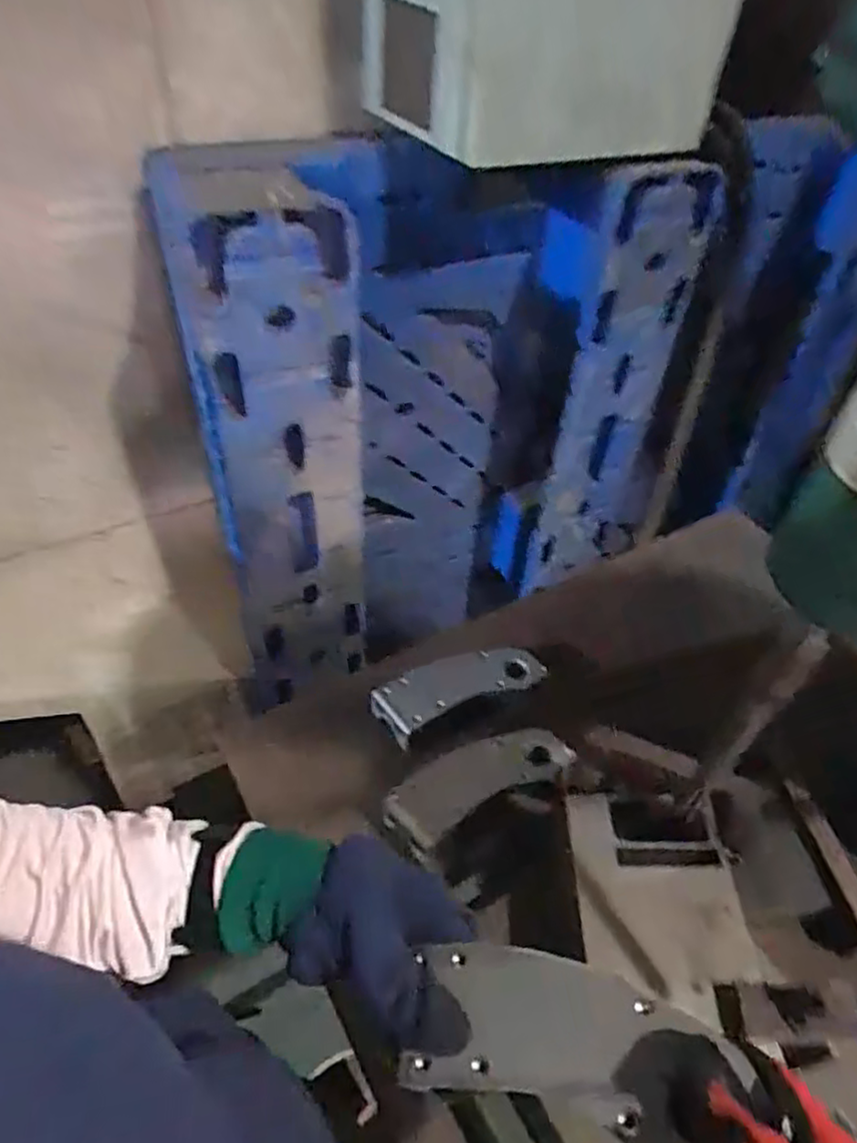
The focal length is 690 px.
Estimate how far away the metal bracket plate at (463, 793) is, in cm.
63.6
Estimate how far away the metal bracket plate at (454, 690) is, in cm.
71.6
